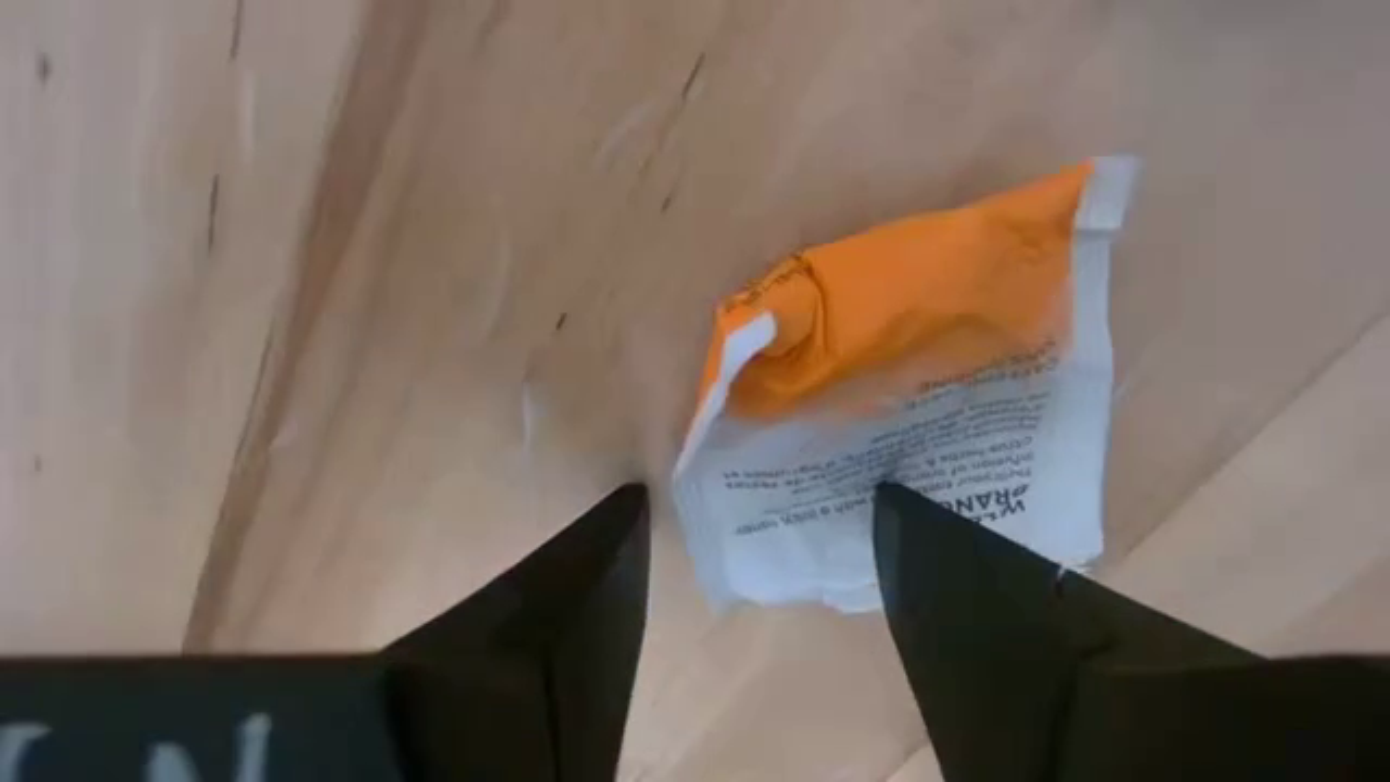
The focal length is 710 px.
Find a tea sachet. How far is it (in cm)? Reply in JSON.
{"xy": [913, 402], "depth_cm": 9.5}
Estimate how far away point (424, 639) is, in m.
0.06
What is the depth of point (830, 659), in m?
0.12
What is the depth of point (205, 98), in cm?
6.9
